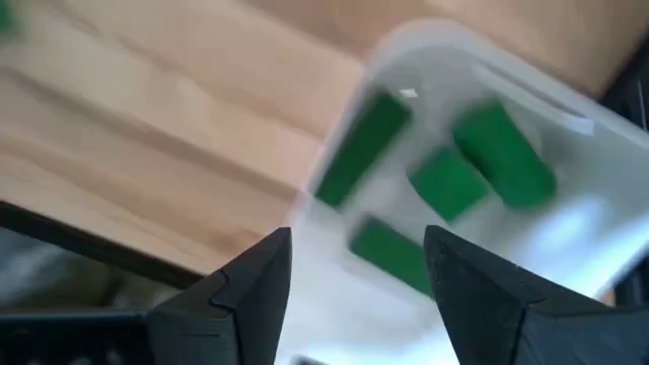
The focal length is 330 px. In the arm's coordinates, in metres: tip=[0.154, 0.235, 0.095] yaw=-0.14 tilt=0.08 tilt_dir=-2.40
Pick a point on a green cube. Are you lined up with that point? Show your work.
Green cube: pixel (449, 186)
Where the gripper would land: (356, 152)
Error right in the picture ≈ 0.053 m
Error up in the picture ≈ -0.015 m
Picture right, in the arm's axes = (cos(yaw), sin(yaw)) = (cos(-0.14), sin(-0.14)) = (0.990, -0.140)
Picture up, in the arm's axes = (-sin(yaw), cos(yaw)) = (0.140, 0.990)
Move = error right × picture right + error up × picture up = 0.053 × (0.990, -0.140) + (-0.015) × (0.140, 0.990) = (0.050, -0.022) m
New position = tip + move = (0.154, 0.235) + (0.050, -0.022) = (0.204, 0.213) m
Length of the move = √(0.050² + (-0.022)²) = 0.055 m
Lined up (within 0.02 m)? 0.055 ≥ 0.02, so no
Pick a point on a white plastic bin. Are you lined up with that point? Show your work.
White plastic bin: pixel (361, 319)
Where the gripper would land: (356, 152)
Error right in the picture ≈ 0.010 m
Error up in the picture ≈ -0.141 m
Picture right, in the arm's axes = (cos(yaw), sin(yaw)) = (cos(-0.14), sin(-0.14)) = (0.990, -0.140)
Picture up, in the arm's axes = (-sin(yaw), cos(yaw)) = (0.140, 0.990)
Move = error right × picture right + error up × picture up = 0.010 × (0.990, -0.140) + (-0.141) × (0.140, 0.990) = (-0.010, -0.141) m
New position = tip + move = (0.154, 0.235) + (-0.010, -0.141) = (0.144, 0.094) m
Length of the move = √((-0.010)² + (-0.141)²) = 0.141 m
Lined up (within 0.02 m)? 0.141 ≥ 0.02, so no
